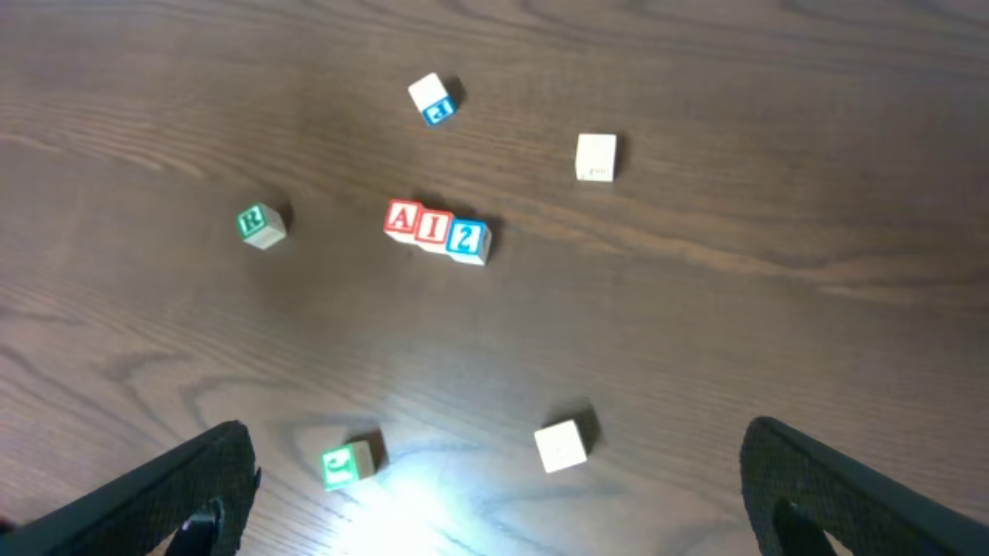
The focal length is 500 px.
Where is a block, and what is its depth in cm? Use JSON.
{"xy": [558, 439], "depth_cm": 36.4}
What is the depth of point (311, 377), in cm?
45.3
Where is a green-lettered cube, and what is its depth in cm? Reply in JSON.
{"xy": [258, 221], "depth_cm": 46.9}
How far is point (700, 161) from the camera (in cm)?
41.9
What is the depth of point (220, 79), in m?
0.56
